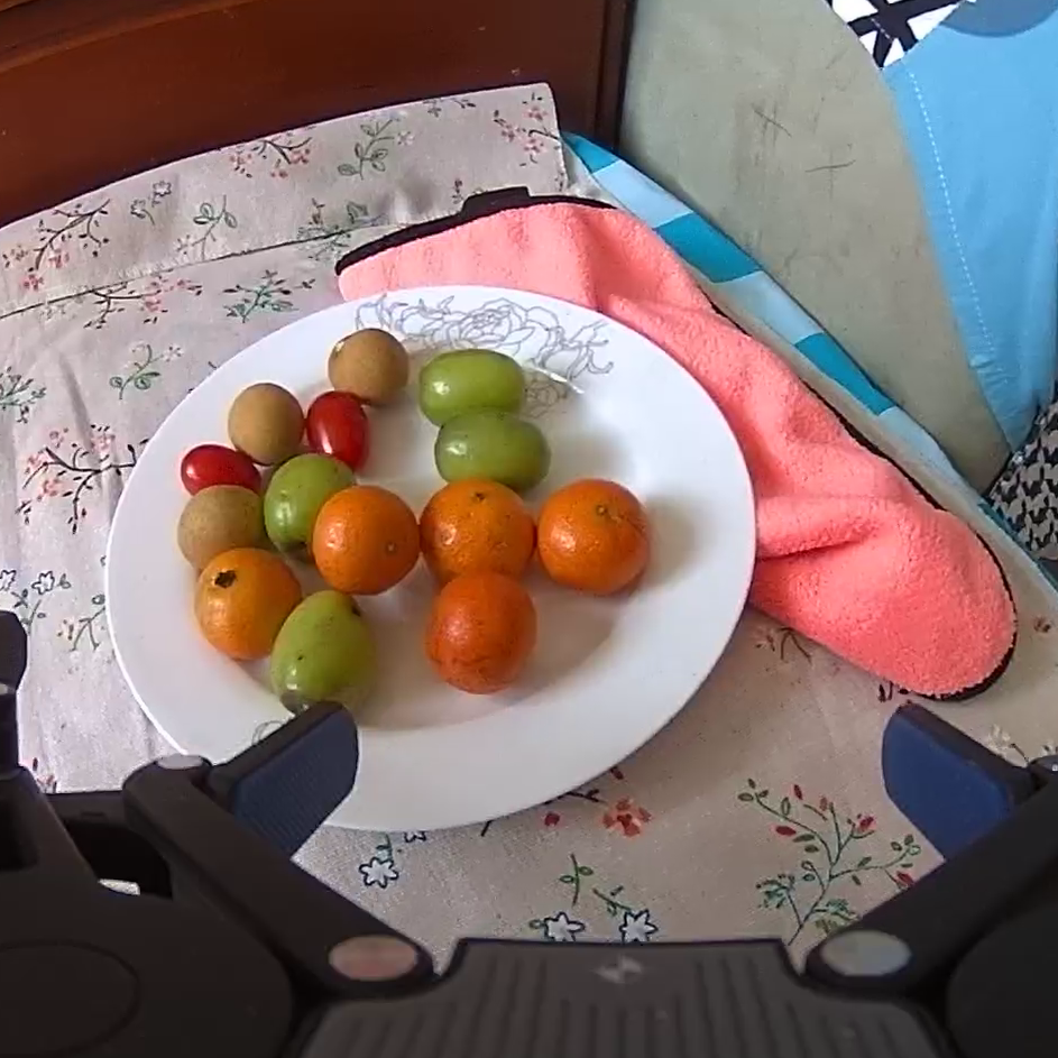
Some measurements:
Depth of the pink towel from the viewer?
Approximately 236 mm.
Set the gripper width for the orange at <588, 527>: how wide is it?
Approximately 31 mm.
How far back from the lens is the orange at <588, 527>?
Approximately 228 mm.
